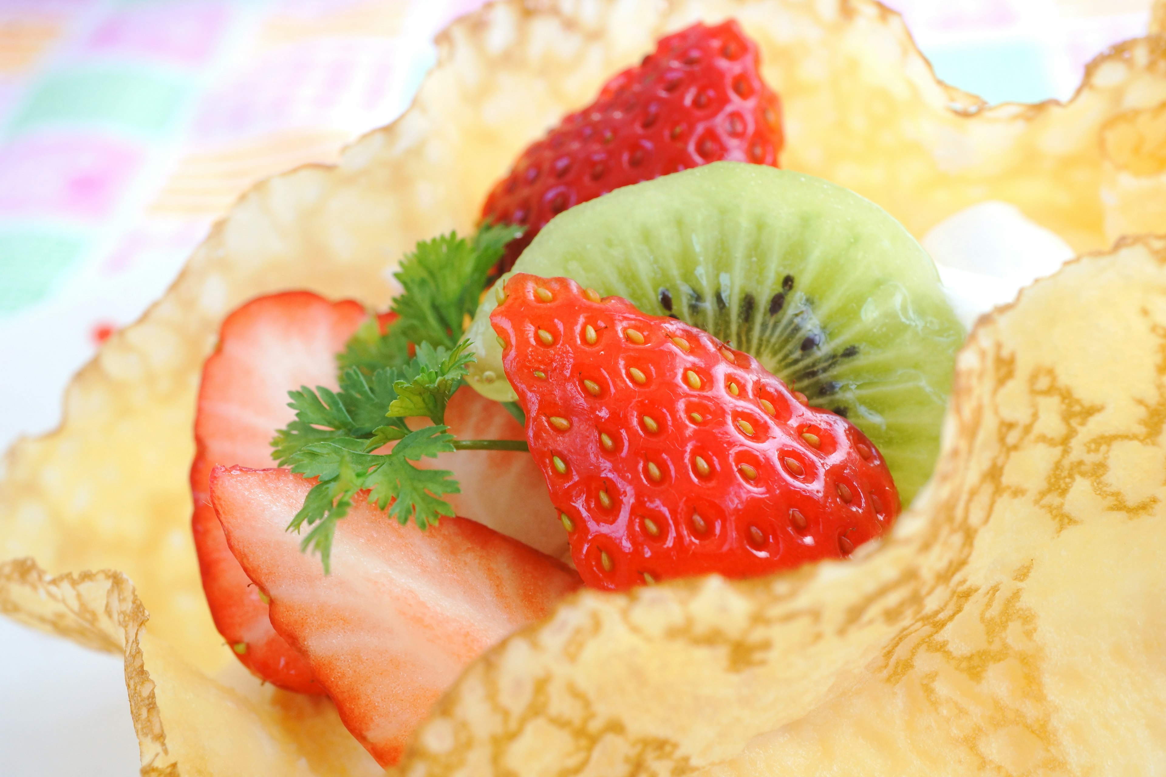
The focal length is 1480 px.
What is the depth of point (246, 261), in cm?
18.2
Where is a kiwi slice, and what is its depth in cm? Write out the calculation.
Position in the image: (770, 291)
Edges: (556, 218), (952, 354)
Apparent size = √((952 - 556)² + (354 - 218)²) = 419 px
True size ≈ 3.9 cm
Distance = focal length × true size / apparent size = 1480 × 3.9 / 419 = 13.8 cm
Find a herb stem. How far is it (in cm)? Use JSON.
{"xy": [491, 445], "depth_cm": 13.4}
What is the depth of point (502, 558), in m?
0.136
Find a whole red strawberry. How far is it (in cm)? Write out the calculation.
Position in the image: (679, 445)
Edges: (493, 326), (860, 543)
Apparent size = √((860 - 493)² + (543 - 326)²) = 426 px
True size ≈ 3.5 cm
Distance = focal length × true size / apparent size = 1480 × 3.5 / 426 = 12.2 cm
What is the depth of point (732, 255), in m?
0.137
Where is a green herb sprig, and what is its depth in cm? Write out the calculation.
Position in the image: (393, 396)
Edges: (316, 552), (486, 226)
Apparent size = √((486 - 316)² + (552 - 226)²) = 368 px
True size ≈ 3.4 cm
Distance = focal length × true size / apparent size = 1480 × 3.4 / 368 = 13.7 cm
